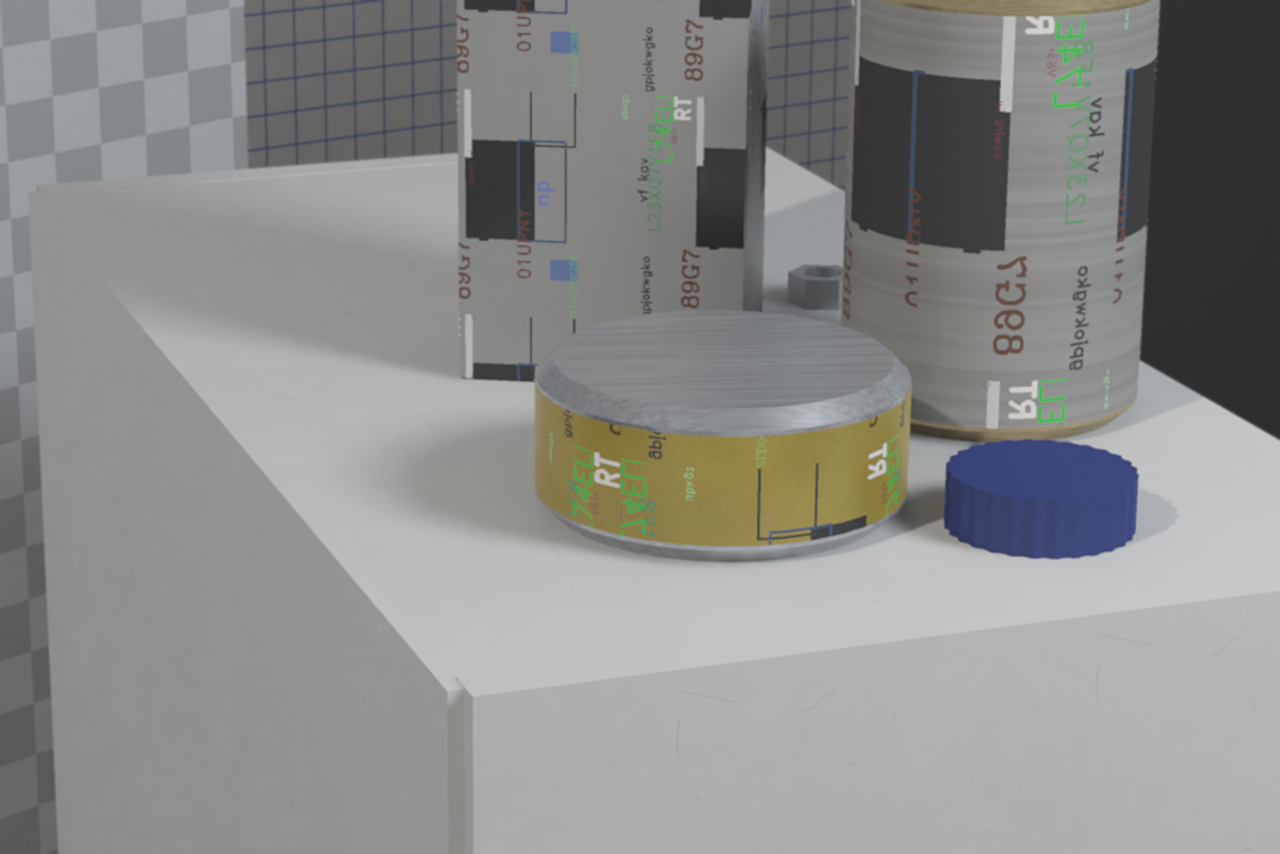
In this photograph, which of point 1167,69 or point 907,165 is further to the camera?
point 1167,69

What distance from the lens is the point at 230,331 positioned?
922 mm

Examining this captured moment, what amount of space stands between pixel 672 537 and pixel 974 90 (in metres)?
0.137

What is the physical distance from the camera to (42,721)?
1.352m

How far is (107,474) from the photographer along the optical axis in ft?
3.247

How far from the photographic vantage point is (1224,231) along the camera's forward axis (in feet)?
6.607

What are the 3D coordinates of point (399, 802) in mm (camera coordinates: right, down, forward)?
(-50, 79, 726)

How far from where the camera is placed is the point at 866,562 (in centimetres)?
75.7

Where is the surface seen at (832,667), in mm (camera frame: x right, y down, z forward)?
(39, 49, 707)

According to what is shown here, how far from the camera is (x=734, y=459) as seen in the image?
0.745 m

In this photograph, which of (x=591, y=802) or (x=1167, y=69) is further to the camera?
(x=1167, y=69)

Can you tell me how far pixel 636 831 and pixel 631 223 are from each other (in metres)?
0.209

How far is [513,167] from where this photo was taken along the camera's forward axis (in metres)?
0.863

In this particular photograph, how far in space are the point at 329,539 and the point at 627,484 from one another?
0.226 ft

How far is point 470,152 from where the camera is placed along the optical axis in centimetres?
86.3

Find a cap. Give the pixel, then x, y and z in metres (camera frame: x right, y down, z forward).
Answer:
[1041, 499], at (0.087, 0.016, 0.756)

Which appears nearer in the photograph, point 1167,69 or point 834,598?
point 834,598

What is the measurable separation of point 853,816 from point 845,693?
0.092 ft
